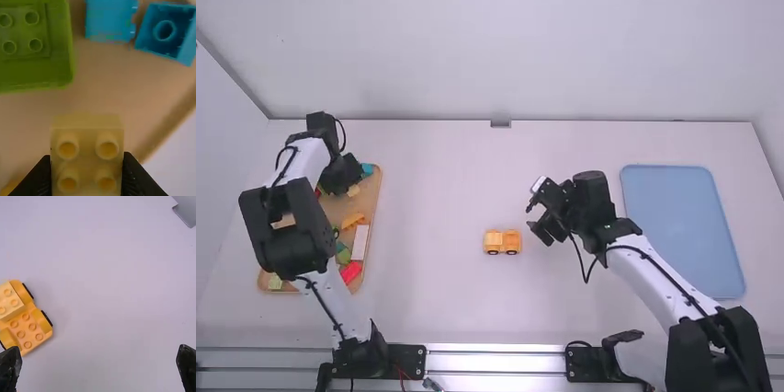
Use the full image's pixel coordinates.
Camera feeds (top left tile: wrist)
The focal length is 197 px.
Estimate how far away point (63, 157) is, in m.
0.086
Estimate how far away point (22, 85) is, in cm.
10.6
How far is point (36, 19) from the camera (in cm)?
12.1
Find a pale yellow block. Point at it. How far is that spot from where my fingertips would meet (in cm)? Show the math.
Where the fingertips would meet: pixel (87, 164), depth: about 9.5 cm
Pale yellow block: pixel (87, 139), depth: about 8.9 cm
Ahead = object depth - fingertip depth = 8.9 - 9.5 = -0.6 cm
Right of the fingertips: about 0.0 cm
Down from the fingertips: about -1.4 cm
Straight-line distance = sqrt(ahead^2 + right^2 + down^2) = sqrt((-0.6)^2 + 0.0^2 + (-1.4)^2) = 1.5 cm
